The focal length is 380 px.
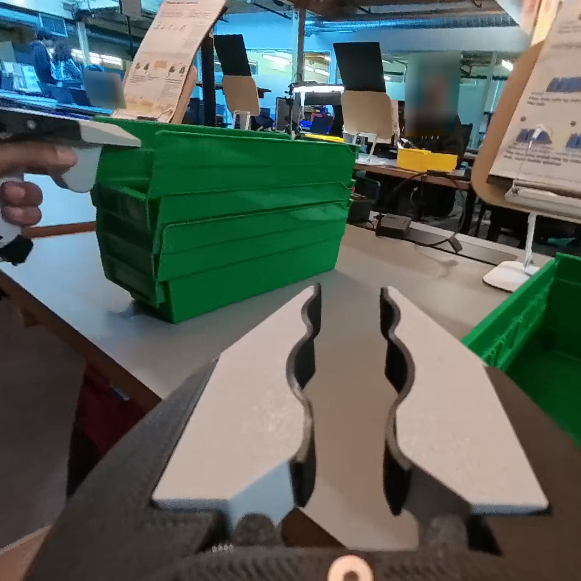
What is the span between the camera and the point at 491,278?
552 millimetres

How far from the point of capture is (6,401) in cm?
70.4

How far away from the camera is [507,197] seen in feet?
1.588

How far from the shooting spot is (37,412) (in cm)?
76.4

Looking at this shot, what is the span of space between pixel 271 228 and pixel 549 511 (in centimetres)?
40.6

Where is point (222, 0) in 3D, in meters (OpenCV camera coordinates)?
(-0.170, -0.820, 1.200)

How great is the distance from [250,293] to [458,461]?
40.4cm

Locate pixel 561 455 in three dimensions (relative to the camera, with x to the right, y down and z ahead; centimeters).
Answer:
(5.1, 3.1, 6.1)

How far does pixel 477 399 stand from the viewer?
0.248 ft

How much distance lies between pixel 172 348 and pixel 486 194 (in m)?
0.460

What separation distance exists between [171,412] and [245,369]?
0.019 m

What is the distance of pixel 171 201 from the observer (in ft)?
1.134

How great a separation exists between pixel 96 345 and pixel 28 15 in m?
7.201

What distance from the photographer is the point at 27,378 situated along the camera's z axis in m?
0.737

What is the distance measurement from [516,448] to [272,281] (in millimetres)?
420

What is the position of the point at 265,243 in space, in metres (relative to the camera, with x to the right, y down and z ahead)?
(-0.022, -0.050, 0.443)

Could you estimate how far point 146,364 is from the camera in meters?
0.334

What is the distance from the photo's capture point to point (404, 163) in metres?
2.114
